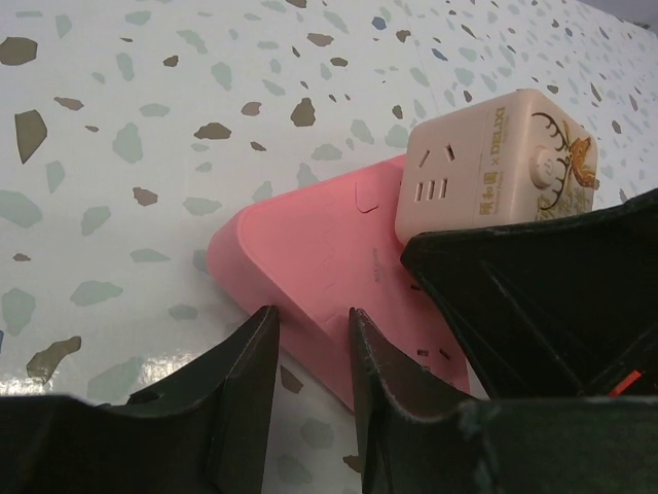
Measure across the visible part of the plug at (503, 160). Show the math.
Real size ≈ 7.7 cm
Endpoints: (402, 178), (595, 144)
Size in the image = √((595 - 402)² + (178 - 144)²) = 196 px
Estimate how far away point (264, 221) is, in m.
0.144
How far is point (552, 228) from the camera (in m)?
0.106
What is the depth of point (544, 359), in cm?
11.2
